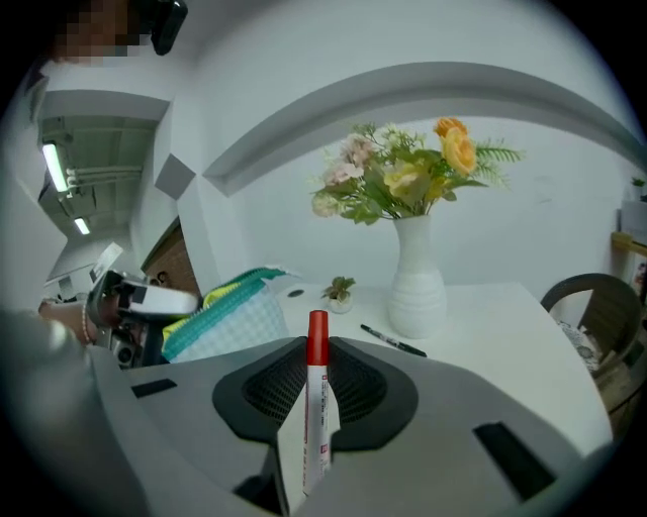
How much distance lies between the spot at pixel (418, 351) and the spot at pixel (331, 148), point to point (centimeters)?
70.0 centimetres
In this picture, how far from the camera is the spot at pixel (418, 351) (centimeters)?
19.2 centimetres
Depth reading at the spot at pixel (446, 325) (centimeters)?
22.6 centimetres
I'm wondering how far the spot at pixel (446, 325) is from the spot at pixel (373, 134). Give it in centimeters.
34.3 centimetres
